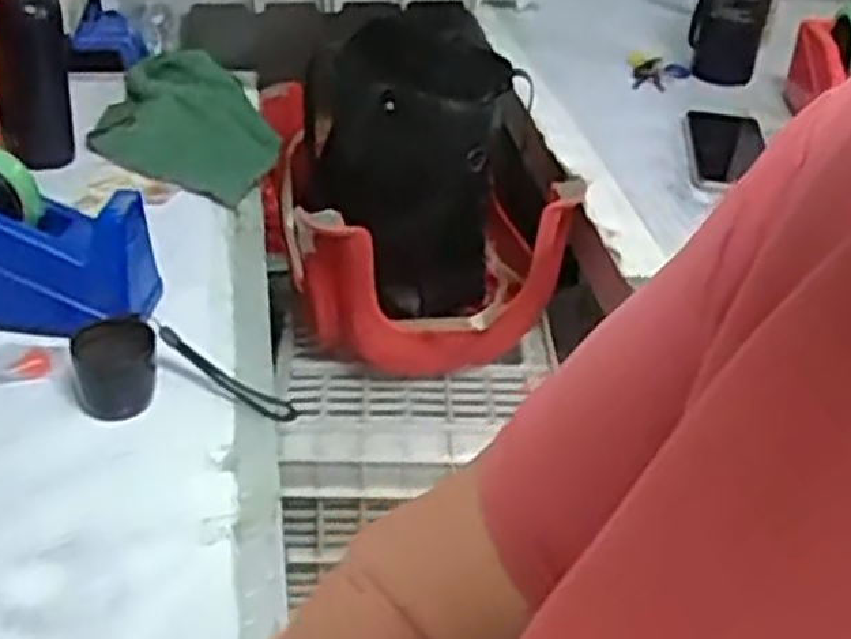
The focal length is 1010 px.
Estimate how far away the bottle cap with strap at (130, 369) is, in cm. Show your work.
Edges: (79, 400), (290, 402)
Real span ≈ 14.2 cm
Span in the image = sqrt((290 - 79)^2 + (402 - 400)^2) = 211 px
Distance from the camera = focal length * real span / span in the image = 1010 * 14.2 / 211 = 68.0 cm
